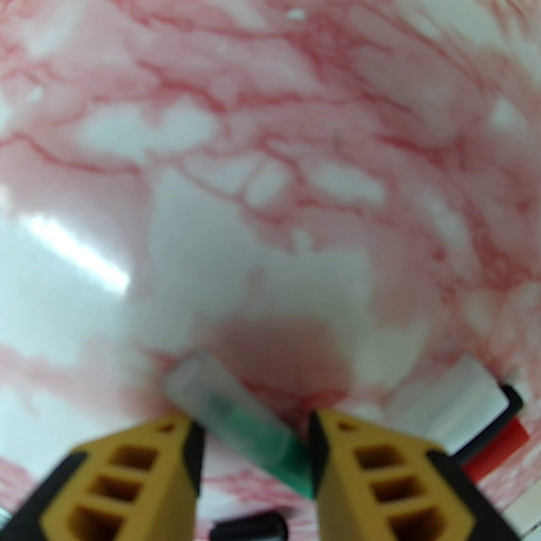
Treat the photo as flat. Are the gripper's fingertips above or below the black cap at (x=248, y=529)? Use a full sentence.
In the photo, the gripper's fingertips are above the black cap at (x=248, y=529).
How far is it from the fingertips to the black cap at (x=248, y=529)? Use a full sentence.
The distance from the fingertips to the black cap at (x=248, y=529) is 6.4 cm.
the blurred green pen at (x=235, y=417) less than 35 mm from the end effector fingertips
Yes
